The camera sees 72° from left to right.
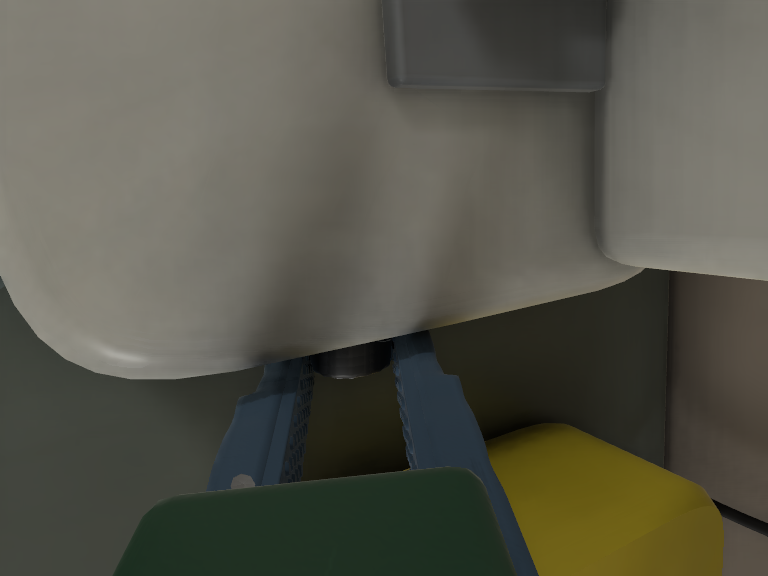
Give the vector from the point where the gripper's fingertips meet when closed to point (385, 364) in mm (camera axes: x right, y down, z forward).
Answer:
(11, 3, -14)

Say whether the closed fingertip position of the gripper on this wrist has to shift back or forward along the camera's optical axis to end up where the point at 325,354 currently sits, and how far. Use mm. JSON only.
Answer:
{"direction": "back", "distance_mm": 20}

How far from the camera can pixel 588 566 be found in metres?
0.159

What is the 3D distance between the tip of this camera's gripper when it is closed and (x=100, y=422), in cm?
8.4

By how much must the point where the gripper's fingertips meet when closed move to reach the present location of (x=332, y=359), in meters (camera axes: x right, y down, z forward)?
(-0.004, 0.000, -0.021)

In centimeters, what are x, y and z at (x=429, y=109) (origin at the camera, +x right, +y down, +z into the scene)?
(1.1, -4.2, 12.4)

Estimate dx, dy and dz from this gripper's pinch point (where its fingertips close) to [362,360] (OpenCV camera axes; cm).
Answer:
(0.4, 0.1, -2.0)

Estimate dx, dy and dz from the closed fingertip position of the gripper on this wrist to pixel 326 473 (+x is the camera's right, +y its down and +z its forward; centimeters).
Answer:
(-1.3, 5.4, 4.2)

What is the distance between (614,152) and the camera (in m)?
0.142

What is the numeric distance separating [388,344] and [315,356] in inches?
0.84

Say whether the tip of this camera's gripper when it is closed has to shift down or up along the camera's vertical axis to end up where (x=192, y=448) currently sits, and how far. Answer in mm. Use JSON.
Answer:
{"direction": "down", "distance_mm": 36}

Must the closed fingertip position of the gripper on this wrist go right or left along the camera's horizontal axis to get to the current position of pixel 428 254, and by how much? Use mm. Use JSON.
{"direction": "right", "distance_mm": 21}

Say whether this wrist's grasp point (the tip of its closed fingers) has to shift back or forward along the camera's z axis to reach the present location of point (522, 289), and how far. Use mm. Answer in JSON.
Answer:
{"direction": "back", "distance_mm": 22}

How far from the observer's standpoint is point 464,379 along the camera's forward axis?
9.29 inches

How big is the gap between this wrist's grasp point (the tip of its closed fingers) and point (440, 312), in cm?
4.4

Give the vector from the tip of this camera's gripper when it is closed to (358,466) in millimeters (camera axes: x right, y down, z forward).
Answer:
(0, 54, 48)

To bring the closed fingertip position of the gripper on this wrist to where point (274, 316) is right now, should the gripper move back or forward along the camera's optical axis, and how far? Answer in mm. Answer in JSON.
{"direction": "back", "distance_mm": 55}

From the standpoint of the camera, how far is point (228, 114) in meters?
0.103
